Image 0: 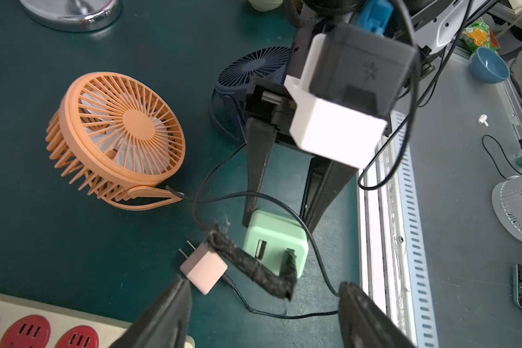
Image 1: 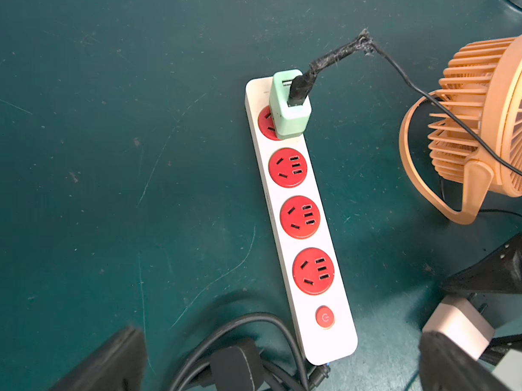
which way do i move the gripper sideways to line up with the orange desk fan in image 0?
left

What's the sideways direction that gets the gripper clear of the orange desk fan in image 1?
left

